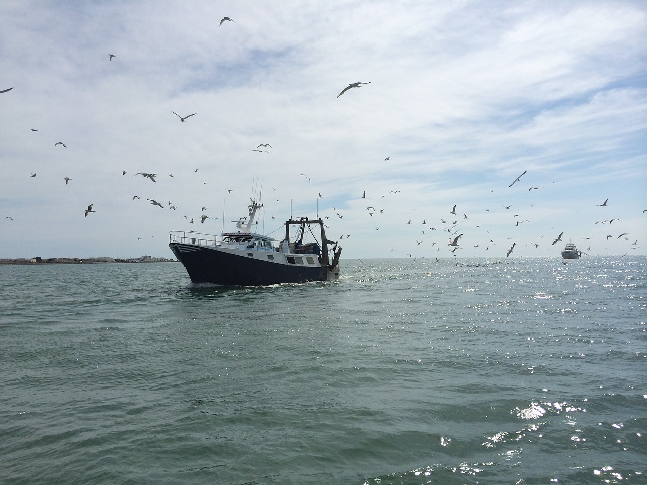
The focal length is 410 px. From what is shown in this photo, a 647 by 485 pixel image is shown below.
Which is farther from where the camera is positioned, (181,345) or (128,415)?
(181,345)

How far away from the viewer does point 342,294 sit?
30.4m

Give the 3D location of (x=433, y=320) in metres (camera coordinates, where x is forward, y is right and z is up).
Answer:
(17.73, 4.80, -3.39)

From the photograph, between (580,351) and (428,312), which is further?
(428,312)

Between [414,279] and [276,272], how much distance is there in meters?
22.3

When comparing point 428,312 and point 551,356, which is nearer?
point 551,356

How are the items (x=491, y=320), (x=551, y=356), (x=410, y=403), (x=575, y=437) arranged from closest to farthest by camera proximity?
(x=575, y=437) < (x=410, y=403) < (x=551, y=356) < (x=491, y=320)

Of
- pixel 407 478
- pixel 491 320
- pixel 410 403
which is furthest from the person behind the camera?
pixel 491 320

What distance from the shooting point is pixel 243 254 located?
106 ft

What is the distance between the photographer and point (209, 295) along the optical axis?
93.6 feet

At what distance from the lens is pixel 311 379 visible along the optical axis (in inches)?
373

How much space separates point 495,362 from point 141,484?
870 cm

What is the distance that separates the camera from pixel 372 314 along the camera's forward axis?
64.4 ft

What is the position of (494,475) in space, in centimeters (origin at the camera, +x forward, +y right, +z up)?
(545, 228, -311)

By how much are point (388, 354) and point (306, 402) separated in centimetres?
425

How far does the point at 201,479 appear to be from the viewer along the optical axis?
5426mm

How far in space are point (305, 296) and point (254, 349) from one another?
15.8 metres

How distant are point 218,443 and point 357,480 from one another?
90.7 inches

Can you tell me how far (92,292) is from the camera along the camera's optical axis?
33.8m

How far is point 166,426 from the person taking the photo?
693 centimetres

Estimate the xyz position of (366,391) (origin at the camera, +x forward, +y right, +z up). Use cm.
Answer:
(862, 91, -314)

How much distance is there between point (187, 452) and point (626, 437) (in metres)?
6.82

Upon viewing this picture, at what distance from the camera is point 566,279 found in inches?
1853
